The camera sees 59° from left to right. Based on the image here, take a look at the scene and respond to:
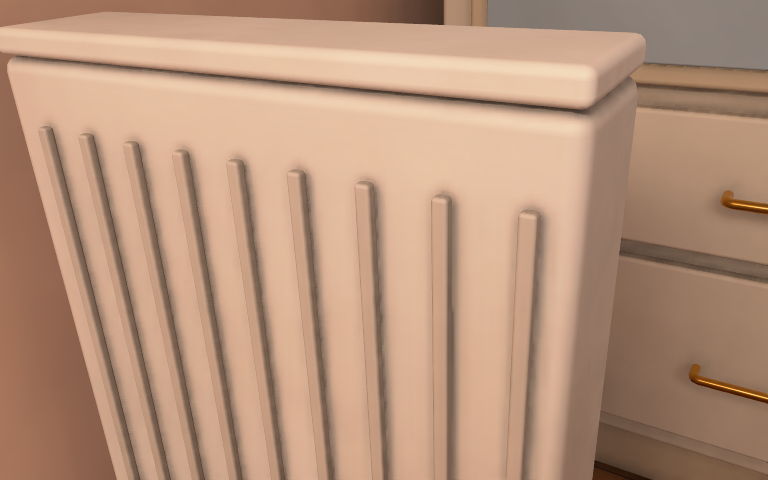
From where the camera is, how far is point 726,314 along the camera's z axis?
3.675 feet

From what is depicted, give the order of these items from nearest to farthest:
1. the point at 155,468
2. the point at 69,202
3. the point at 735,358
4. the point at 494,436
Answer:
the point at 494,436
the point at 69,202
the point at 155,468
the point at 735,358

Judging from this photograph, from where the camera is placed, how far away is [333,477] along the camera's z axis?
60.9cm

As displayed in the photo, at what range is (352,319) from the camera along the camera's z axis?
1.707 ft

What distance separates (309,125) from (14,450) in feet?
2.004

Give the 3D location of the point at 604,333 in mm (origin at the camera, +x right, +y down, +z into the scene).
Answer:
(169, 71, 521)

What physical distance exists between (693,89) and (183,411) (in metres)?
0.861

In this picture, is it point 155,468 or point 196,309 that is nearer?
point 196,309

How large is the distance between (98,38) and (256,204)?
191 millimetres

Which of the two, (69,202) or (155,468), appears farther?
(155,468)

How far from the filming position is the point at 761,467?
3.996ft

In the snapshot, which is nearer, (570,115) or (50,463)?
(570,115)

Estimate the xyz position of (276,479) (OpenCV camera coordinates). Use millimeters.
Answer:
(-101, 225, 640)

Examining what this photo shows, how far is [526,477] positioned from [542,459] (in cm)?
2.3

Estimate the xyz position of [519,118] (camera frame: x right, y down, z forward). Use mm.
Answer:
(78, -70, 391)

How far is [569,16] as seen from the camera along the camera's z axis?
1.059 metres

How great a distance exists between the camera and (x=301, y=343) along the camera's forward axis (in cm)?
56.2

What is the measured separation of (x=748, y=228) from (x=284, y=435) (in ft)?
2.642

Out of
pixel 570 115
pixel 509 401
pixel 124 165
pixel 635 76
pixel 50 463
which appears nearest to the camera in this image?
pixel 570 115

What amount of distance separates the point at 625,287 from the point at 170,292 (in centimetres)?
83.9

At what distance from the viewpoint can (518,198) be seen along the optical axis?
0.408 metres

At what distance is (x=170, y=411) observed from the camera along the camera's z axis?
712 mm

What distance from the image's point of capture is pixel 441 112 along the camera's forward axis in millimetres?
415
